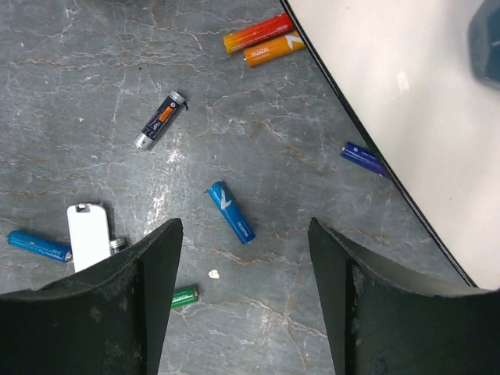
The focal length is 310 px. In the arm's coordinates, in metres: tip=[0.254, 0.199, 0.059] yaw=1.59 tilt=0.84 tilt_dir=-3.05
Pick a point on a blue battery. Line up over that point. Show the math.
Blue battery: at (219, 193)
Spot straight below the gripper: (250, 212)
Error right in the image: about -0.018 m
Error up in the image: about 0.013 m
Image right, in the arm's axes = (cos(yaw), sin(yaw)) = (cos(1.59), sin(1.59)) = (-0.019, 1.000)
Image up, in the arm's axes = (-sin(yaw), cos(yaw)) = (-1.000, -0.019)
Move = error right * image right + error up * image up = -0.018 * (-0.019, 1.000) + 0.013 * (-1.000, -0.019) = (-0.013, -0.018) m
New position = tip + move = (0.254, 0.199) + (-0.013, -0.018) = (0.241, 0.181) m
Distance to move = sqrt((-0.013)^2 + (-0.018)^2) = 0.022 m
Lined up before the move (within 0.02 m)? 0.022 >= 0.02, so no
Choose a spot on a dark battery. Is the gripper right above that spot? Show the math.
Dark battery: at (174, 101)
Spot straight below the gripper: (250, 212)
Error right in the image: about -0.046 m
Error up in the image: about 0.070 m
Image right, in the arm's axes = (cos(yaw), sin(yaw)) = (cos(1.59), sin(1.59)) = (-0.019, 1.000)
Image up, in the arm's axes = (-sin(yaw), cos(yaw)) = (-1.000, -0.019)
Move = error right * image right + error up * image up = -0.046 * (-0.019, 1.000) + 0.070 * (-1.000, -0.019) = (-0.069, -0.047) m
New position = tip + move = (0.254, 0.199) + (-0.069, -0.047) = (0.185, 0.152) m
Distance to move = sqrt((-0.069)^2 + (-0.047)^2) = 0.083 m
Lined up (within 0.02 m)? 0.083 >= 0.02, so no
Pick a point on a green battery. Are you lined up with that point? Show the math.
Green battery: at (184, 296)
Spot straight below the gripper: (250, 212)
Error right in the image: about -0.042 m
Error up in the image: about -0.054 m
Image right, in the arm's axes = (cos(yaw), sin(yaw)) = (cos(1.59), sin(1.59)) = (-0.019, 1.000)
Image up, in the arm's axes = (-sin(yaw), cos(yaw)) = (-1.000, -0.019)
Move = error right * image right + error up * image up = -0.042 * (-0.019, 1.000) + (-0.054) * (-1.000, -0.019) = (0.055, -0.041) m
New position = tip + move = (0.254, 0.199) + (0.055, -0.041) = (0.309, 0.158) m
Distance to move = sqrt(0.055^2 + (-0.041)^2) = 0.069 m
Lined up (within 0.02 m)? 0.069 >= 0.02, so no
